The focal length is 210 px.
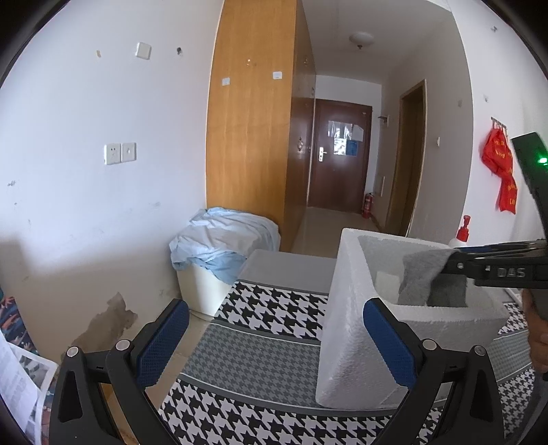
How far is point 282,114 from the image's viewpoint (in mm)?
1156

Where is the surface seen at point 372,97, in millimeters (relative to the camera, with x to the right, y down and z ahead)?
(1724, -2497, 2824)

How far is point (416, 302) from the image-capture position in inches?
9.56

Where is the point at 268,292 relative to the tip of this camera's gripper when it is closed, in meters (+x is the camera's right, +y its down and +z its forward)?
(-0.013, 0.069, 0.261)

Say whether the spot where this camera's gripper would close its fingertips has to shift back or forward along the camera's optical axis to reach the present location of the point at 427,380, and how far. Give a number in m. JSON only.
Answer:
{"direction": "back", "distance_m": 0.088}

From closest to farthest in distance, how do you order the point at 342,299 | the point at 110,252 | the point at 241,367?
the point at 342,299
the point at 241,367
the point at 110,252

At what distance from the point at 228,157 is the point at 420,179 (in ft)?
5.824

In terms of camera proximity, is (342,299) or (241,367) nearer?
(342,299)

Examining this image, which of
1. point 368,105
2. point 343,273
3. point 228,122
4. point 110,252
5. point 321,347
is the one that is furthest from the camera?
point 368,105

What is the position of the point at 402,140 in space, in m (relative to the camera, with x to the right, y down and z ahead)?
(1.620, -1.239, 2.112)

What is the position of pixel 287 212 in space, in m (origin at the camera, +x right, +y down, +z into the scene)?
(0.096, -0.197, 1.614)

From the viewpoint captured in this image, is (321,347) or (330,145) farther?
(330,145)

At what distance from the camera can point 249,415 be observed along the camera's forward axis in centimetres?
17.2

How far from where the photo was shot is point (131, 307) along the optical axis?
0.835 meters

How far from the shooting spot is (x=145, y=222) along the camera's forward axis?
0.909 m

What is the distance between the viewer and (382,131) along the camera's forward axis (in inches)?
114.51

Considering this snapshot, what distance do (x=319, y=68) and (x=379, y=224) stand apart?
2.753 m

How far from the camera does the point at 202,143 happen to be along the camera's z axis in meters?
1.275

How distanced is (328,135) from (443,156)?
7.865ft

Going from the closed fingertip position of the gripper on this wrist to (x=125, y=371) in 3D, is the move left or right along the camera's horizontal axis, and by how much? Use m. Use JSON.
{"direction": "left", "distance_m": 0.051}

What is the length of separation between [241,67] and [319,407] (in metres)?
1.622

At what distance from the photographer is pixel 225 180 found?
4.603ft

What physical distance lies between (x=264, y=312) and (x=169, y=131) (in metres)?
1.070

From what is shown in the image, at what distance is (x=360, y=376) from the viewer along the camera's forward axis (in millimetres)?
142

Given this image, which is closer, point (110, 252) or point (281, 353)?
point (281, 353)

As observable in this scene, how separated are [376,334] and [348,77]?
13.472 ft

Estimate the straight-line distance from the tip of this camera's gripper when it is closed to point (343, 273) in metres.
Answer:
0.109
